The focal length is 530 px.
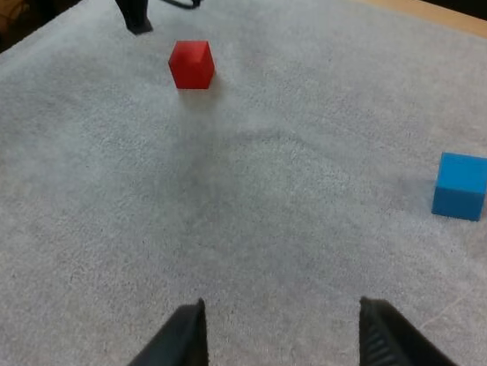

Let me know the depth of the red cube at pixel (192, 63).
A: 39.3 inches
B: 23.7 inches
B: 23.7 inches

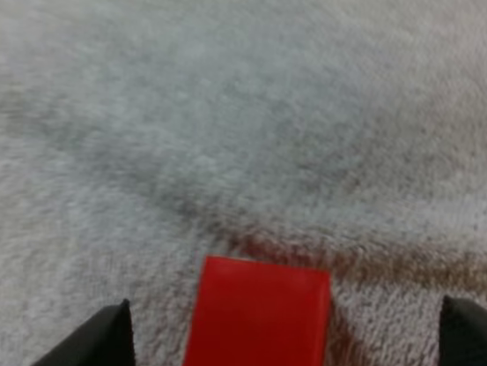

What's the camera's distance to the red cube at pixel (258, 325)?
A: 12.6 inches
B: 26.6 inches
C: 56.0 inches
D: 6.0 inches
D: 6.0 inches

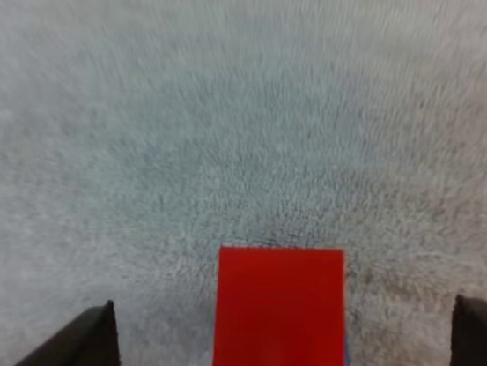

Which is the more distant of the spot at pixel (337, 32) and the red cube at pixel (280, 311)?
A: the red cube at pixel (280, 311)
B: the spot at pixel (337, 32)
B: the spot at pixel (337, 32)

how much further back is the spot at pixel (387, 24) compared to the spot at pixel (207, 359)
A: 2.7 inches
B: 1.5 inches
B: 1.5 inches

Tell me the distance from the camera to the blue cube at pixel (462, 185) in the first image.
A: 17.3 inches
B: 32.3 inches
A: 17.3 inches

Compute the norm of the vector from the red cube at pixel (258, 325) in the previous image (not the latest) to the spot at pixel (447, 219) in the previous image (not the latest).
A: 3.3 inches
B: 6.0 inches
A: 3.3 inches

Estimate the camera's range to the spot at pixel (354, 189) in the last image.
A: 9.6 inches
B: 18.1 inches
A: 9.6 inches

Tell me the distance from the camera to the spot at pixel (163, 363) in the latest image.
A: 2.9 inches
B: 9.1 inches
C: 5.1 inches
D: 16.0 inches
B: 9.1 inches

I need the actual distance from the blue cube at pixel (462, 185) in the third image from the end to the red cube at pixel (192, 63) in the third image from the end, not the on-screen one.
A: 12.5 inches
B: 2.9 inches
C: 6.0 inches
A: 12.5 inches

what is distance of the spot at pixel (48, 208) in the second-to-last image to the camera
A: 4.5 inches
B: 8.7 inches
B: 8.7 inches

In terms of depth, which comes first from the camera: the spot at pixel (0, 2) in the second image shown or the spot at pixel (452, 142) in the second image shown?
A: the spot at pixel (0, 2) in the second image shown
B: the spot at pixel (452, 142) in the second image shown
B: the spot at pixel (452, 142) in the second image shown

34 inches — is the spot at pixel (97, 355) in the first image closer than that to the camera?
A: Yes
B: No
A: Yes

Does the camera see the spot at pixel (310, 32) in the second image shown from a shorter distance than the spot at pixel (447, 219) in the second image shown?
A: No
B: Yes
A: No

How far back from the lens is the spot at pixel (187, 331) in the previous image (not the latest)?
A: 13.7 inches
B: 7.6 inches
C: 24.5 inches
B: 7.6 inches

